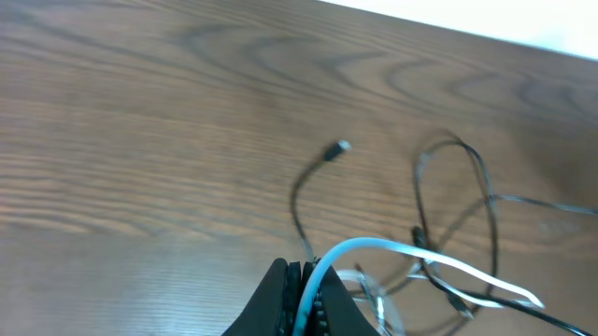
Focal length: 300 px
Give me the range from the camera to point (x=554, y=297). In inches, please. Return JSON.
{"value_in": 17.5}
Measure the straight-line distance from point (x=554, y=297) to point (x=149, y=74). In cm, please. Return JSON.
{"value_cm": 64.7}
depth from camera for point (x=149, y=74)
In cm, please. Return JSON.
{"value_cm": 37.8}
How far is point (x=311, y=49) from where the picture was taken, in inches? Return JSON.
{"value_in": 17.0}
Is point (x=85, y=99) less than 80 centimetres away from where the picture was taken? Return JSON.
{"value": true}
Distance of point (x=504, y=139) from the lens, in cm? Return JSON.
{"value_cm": 47.5}
